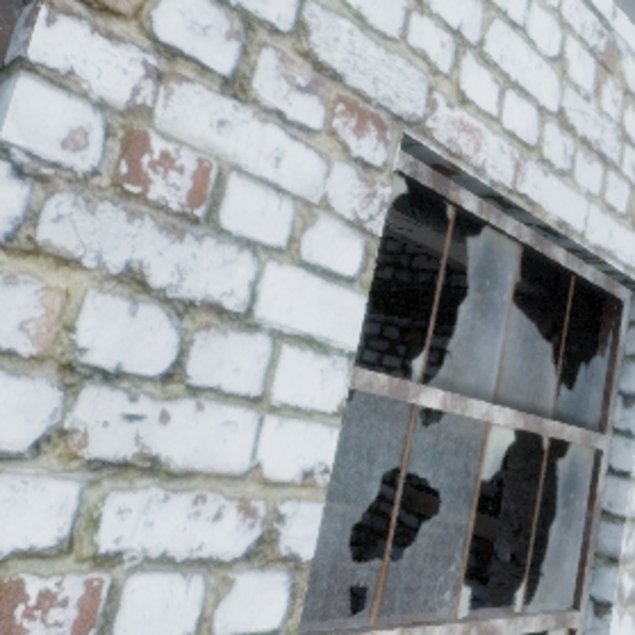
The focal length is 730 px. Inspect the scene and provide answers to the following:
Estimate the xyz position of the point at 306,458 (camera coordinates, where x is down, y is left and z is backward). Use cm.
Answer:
(49, 6, -278)

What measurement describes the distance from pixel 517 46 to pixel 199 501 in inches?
103

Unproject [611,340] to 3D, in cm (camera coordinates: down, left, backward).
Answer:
(10, -190, -517)

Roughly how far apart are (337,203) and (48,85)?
4.03ft

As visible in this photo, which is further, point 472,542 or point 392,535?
point 392,535

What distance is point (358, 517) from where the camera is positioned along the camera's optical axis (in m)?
12.7

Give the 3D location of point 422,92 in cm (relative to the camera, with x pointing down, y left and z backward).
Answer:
(-96, -43, -305)

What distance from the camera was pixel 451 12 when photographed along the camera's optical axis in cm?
314

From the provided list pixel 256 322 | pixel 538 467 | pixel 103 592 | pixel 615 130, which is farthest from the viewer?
pixel 538 467

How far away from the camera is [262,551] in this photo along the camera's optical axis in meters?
2.67

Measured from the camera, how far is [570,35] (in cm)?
396

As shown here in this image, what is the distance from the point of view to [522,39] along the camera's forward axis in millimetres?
3599

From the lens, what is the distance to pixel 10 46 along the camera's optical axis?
1.85m

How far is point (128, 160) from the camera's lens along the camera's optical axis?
204 centimetres

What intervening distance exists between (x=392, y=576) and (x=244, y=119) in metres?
10.9

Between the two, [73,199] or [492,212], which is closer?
[73,199]

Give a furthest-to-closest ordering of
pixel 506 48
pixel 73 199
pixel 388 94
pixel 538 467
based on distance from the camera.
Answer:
pixel 538 467, pixel 506 48, pixel 388 94, pixel 73 199

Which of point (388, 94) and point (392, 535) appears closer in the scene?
point (388, 94)

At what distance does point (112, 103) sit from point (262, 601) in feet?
5.84

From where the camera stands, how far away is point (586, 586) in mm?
5076

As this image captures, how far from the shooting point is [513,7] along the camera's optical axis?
3507 mm

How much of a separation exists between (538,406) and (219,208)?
445 centimetres

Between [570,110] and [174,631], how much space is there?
10.6 feet
